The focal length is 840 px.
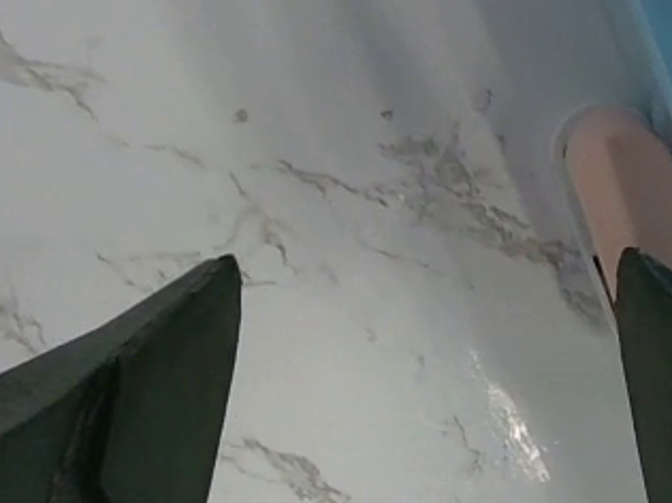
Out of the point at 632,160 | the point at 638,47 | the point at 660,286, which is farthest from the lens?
the point at 638,47

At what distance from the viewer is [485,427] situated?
238 millimetres

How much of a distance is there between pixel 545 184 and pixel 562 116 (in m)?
0.019

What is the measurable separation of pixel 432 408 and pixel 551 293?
4.7cm

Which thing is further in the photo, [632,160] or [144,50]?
[144,50]

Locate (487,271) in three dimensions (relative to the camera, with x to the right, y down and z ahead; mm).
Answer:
(41, 5, 226)

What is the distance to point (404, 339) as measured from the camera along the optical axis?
23.6cm

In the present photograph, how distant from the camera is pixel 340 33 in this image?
0.712 feet

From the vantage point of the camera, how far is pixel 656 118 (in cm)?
20.8

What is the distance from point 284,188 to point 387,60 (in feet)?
0.147

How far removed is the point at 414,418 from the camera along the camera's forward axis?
241 millimetres

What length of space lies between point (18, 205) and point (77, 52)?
4.8 cm

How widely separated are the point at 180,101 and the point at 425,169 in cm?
6.9

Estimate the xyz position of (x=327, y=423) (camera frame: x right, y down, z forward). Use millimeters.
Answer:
(-2, 49, 247)

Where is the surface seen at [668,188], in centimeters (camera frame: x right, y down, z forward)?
(7.2, -1.4, 17.5)

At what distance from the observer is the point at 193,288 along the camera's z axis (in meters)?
0.128

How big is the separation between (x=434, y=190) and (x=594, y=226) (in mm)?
54

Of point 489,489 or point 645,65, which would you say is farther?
point 489,489

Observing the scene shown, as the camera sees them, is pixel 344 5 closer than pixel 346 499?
Yes

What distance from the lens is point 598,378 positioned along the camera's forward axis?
0.229 meters

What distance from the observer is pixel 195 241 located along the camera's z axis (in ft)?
0.786

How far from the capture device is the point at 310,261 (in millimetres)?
235

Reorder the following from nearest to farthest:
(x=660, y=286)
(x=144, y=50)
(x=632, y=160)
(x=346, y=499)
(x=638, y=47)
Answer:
(x=660, y=286), (x=632, y=160), (x=638, y=47), (x=144, y=50), (x=346, y=499)
